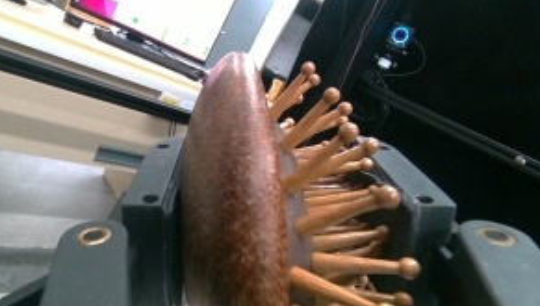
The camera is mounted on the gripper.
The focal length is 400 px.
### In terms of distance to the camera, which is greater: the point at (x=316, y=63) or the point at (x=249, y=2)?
the point at (x=249, y=2)

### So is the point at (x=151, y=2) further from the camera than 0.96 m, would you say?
yes

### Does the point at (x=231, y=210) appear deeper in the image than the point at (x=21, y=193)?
no

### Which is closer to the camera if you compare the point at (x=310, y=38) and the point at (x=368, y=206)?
the point at (x=368, y=206)

